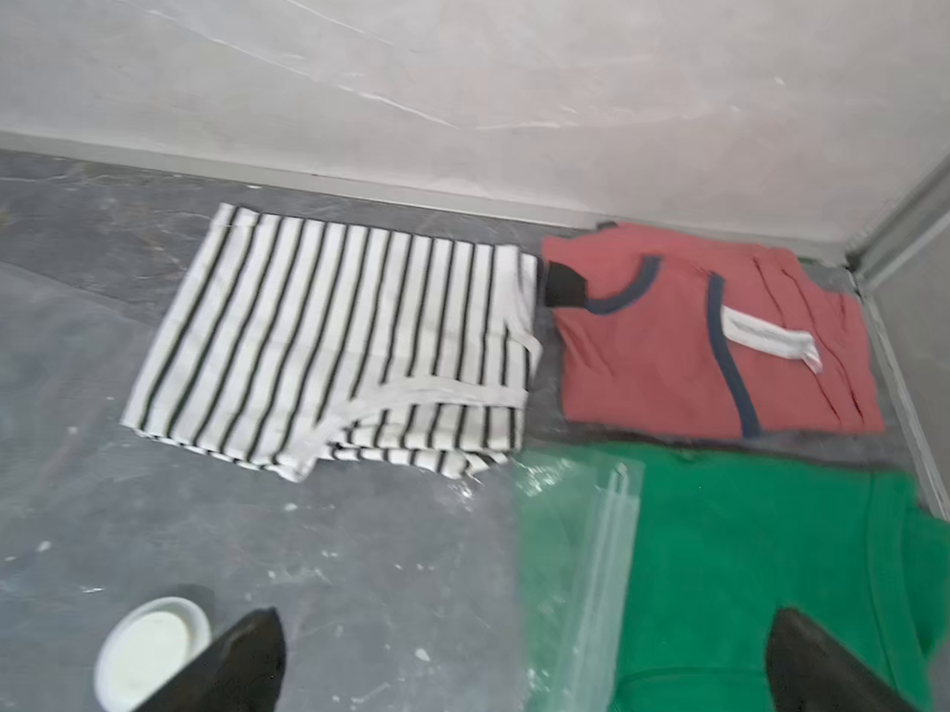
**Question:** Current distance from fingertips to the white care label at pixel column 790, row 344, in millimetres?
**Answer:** 402 millimetres

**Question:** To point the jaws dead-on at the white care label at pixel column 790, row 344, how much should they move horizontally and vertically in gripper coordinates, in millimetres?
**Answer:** 213 millimetres right, 103 millimetres down

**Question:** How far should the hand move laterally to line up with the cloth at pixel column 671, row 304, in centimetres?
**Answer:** 11.0 centimetres right

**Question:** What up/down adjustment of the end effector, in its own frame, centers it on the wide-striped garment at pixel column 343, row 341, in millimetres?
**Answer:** 79 millimetres down

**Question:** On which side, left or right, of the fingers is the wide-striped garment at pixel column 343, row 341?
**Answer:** left

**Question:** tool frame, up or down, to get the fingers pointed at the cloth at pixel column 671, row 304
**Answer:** down

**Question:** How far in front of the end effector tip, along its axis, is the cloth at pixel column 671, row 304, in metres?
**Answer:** 0.339 metres

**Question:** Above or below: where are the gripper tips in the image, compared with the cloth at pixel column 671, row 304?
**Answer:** below

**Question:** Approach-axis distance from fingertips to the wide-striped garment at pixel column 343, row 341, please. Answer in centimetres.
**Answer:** 28.0 centimetres

